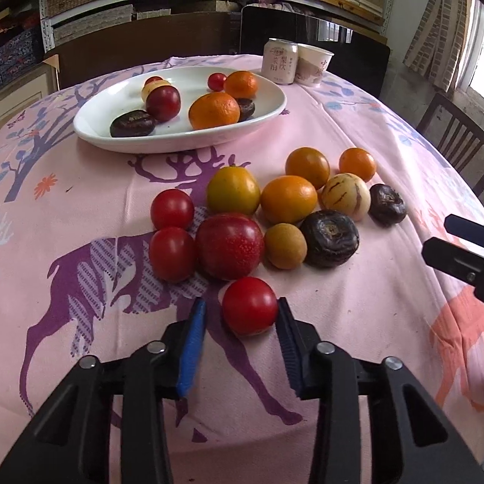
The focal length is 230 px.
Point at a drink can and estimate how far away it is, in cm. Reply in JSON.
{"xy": [279, 61], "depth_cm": 30.7}
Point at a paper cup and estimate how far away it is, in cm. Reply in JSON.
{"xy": [313, 60], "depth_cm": 30.5}
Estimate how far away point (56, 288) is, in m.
0.12
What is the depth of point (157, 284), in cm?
13.3
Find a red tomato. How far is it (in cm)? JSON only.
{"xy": [250, 307], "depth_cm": 10.7}
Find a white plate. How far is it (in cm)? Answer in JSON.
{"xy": [173, 136], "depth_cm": 15.5}
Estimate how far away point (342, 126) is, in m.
0.27
